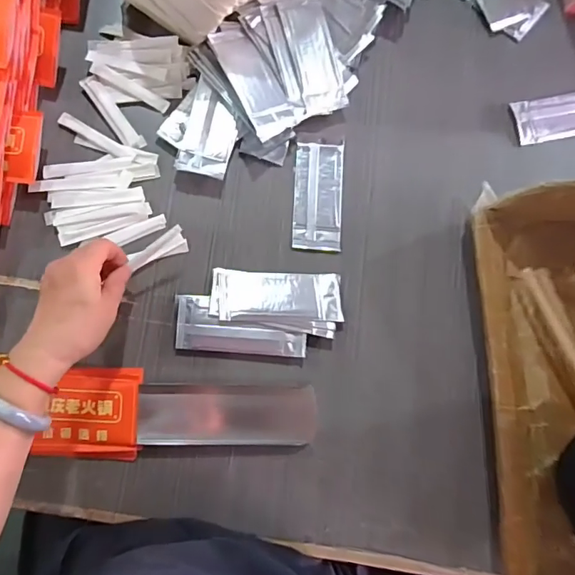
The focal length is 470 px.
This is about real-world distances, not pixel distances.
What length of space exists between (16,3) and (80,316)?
29.8 centimetres

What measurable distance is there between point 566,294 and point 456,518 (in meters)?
0.24

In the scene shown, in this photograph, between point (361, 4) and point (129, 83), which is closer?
point (129, 83)

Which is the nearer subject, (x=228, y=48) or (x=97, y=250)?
(x=97, y=250)

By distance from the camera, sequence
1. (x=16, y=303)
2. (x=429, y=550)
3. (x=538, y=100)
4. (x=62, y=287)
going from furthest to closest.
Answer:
(x=538, y=100) > (x=429, y=550) > (x=16, y=303) > (x=62, y=287)

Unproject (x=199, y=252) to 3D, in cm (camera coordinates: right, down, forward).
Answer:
(-9.2, -3.7, 46.9)

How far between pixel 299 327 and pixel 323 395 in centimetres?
7.1

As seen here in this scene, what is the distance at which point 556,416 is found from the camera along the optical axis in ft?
1.66

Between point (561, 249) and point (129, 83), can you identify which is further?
point (561, 249)

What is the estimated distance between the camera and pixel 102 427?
0.42 meters

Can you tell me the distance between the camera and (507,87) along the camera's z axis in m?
0.56

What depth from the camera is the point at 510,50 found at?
560 mm

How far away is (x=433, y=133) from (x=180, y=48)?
0.926 ft

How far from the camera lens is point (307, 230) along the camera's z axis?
49.4 cm

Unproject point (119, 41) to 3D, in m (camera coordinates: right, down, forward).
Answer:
(-0.178, -0.263, 0.459)

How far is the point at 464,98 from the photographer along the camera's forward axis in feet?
1.80

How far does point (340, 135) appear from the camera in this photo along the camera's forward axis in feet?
1.67

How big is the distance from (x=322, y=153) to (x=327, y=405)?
0.26 meters

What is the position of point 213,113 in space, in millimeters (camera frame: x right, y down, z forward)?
(-78, -182, 471)

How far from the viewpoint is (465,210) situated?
1.735 feet

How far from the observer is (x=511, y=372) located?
493mm

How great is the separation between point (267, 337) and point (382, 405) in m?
0.13

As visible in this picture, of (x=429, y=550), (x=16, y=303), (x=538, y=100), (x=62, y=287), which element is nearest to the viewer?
(x=62, y=287)
